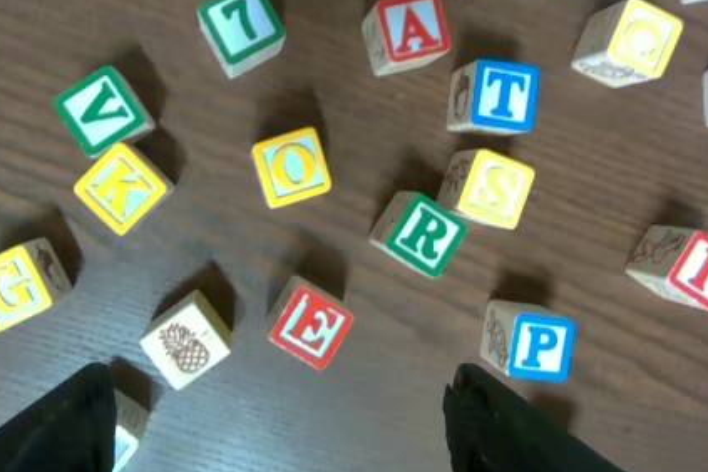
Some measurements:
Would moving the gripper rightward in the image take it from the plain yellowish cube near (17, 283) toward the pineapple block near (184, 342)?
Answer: yes
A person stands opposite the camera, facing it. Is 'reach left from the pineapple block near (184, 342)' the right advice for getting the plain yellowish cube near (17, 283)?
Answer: no
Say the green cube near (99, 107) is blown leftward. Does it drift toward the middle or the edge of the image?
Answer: the edge
